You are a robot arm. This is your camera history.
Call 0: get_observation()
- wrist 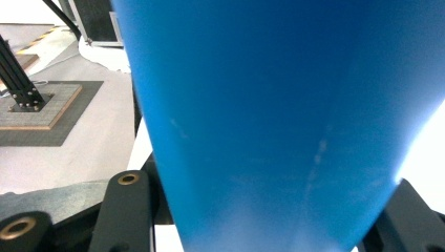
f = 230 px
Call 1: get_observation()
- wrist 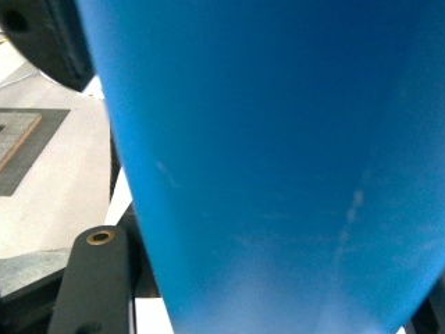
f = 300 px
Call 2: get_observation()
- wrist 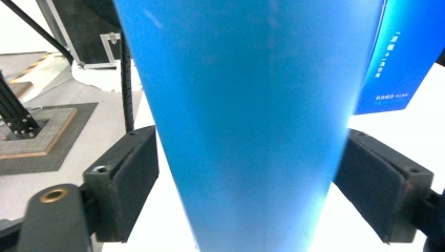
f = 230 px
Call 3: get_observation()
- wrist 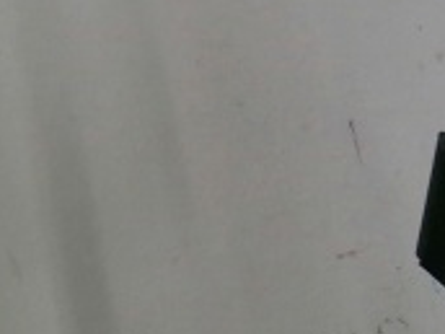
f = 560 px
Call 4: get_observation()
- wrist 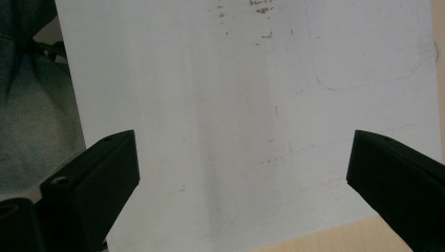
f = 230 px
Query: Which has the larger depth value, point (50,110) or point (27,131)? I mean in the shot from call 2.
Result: Point (50,110)
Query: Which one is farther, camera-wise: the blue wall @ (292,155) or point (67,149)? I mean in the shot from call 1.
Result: Point (67,149)
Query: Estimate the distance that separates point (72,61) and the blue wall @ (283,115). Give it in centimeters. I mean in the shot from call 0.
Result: About 210 cm
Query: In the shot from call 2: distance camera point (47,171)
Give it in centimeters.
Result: About 109 cm
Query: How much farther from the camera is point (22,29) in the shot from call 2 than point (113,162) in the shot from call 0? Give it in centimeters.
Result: 98 cm
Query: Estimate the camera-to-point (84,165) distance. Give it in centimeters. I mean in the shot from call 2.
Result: About 111 cm
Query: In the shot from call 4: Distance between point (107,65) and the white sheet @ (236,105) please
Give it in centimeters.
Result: About 16 cm
